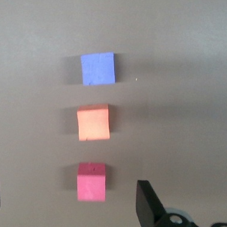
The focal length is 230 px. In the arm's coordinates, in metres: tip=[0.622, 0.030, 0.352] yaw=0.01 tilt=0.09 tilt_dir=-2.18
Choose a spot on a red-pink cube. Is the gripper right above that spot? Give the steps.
Red-pink cube: at (91, 181)
Spot straight below the gripper: (86, 111)
Gap right in the picture ≈ 0.009 m
Gap up in the picture ≈ -0.152 m
Picture right, in the arm's axes = (cos(yaw), sin(yaw)) = (cos(0.01), sin(0.01)) = (1.000, 0.010)
Picture up, in the arm's axes = (-sin(yaw), cos(yaw)) = (-0.010, 1.000)
Move = gap right * picture right + gap up * picture up = 0.009 * (1.000, 0.010) + (-0.152) * (-0.010, 1.000) = (0.011, -0.152) m
New position = tip + move = (0.622, 0.030) + (0.011, -0.152) = (0.633, -0.122) m
Distance to move = sqrt(0.011^2 + (-0.152)^2) = 0.152 m
Lined up (within 0.02 m)? 0.152 >= 0.02, so no
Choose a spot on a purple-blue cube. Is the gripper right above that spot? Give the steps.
Purple-blue cube: at (97, 68)
Spot straight below the gripper: (86, 111)
Gap right in the picture ≈ 0.024 m
Gap up in the picture ≈ 0.085 m
Picture right, in the arm's axes = (cos(yaw), sin(yaw)) = (cos(0.01), sin(0.01)) = (1.000, 0.010)
Picture up, in the arm's axes = (-sin(yaw), cos(yaw)) = (-0.010, 1.000)
Move = gap right * picture right + gap up * picture up = 0.024 * (1.000, 0.010) + 0.085 * (-0.010, 1.000) = (0.023, 0.085) m
New position = tip + move = (0.622, 0.030) + (0.023, 0.085) = (0.645, 0.115) m
Distance to move = sqrt(0.023^2 + 0.085^2) = 0.088 m
Lined up (within 0.02 m)? 0.088 >= 0.02, so no
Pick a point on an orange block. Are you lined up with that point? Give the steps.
Orange block: at (93, 122)
Spot straight below the gripper: (86, 111)
Gap right in the picture ≈ 0.016 m
Gap up in the picture ≈ -0.022 m
Picture right, in the arm's axes = (cos(yaw), sin(yaw)) = (cos(0.01), sin(0.01)) = (1.000, 0.010)
Picture up, in the arm's axes = (-sin(yaw), cos(yaw)) = (-0.010, 1.000)
Move = gap right * picture right + gap up * picture up = 0.016 * (1.000, 0.010) + (-0.022) * (-0.010, 1.000) = (0.016, -0.022) m
New position = tip + move = (0.622, 0.030) + (0.016, -0.022) = (0.638, 0.008) m
Distance to move = sqrt(0.016^2 + (-0.022)^2) = 0.027 m
Lined up (within 0.02 m)? 0.027 >= 0.02, so no
